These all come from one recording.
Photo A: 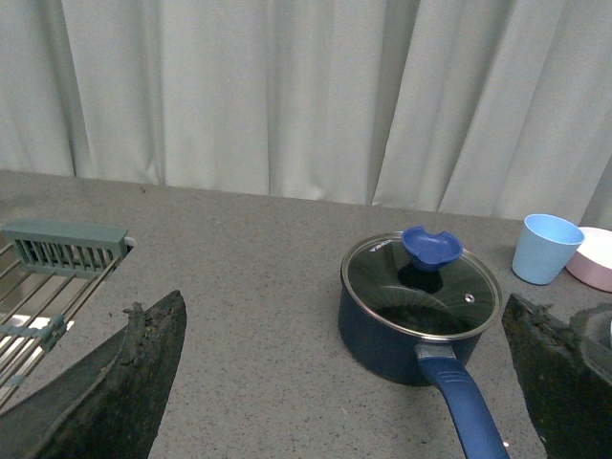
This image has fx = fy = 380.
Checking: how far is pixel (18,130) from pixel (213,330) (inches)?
23.4 inches
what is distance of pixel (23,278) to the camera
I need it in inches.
23.4 inches
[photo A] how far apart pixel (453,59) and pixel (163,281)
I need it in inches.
21.2 inches
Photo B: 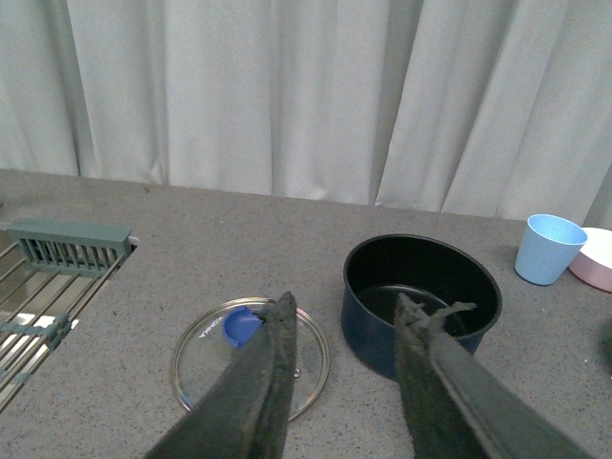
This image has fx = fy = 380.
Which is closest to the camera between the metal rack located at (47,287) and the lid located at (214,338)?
the lid
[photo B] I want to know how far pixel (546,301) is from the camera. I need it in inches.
21.0 inches
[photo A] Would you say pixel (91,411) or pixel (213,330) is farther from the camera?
pixel (213,330)
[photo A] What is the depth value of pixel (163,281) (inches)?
20.4 inches
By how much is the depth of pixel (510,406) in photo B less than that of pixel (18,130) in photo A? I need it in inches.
25.5 inches
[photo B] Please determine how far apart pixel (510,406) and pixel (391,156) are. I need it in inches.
24.6 inches
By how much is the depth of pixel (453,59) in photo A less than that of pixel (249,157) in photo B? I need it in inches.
4.7 inches
